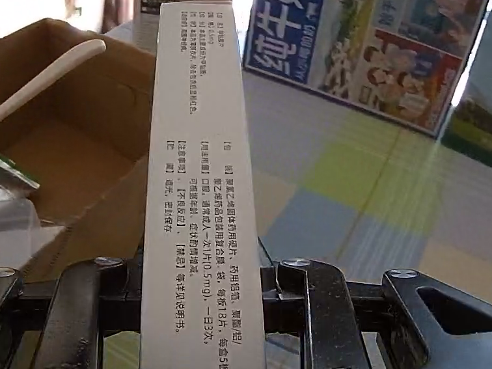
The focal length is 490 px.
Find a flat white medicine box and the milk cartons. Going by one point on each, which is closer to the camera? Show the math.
Flat white medicine box: pixel (198, 168), depth ≈ 10.4 cm
Milk cartons: pixel (364, 25), depth ≈ 54.4 cm
Comparison: 10.4 < 54.4
Closer to the camera: flat white medicine box
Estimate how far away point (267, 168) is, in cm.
51.4
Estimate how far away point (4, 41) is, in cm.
43.7
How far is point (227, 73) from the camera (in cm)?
12.2
